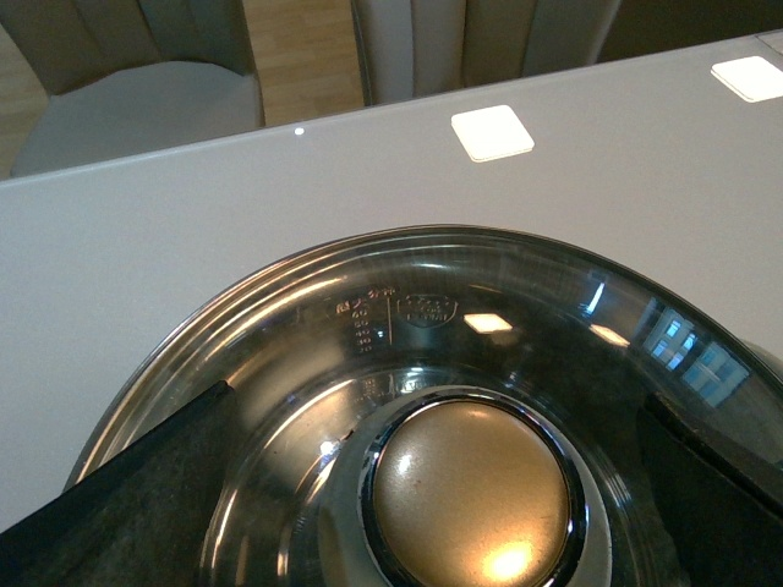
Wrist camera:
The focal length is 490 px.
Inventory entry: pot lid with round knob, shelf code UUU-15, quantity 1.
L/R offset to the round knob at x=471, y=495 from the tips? Should be 0.007 m to the right.
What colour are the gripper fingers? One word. Black
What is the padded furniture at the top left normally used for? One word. Sitting
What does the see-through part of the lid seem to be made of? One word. Glass
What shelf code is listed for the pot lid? UUU-15
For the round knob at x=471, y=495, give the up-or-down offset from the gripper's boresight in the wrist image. 0.009 m down in the wrist view.
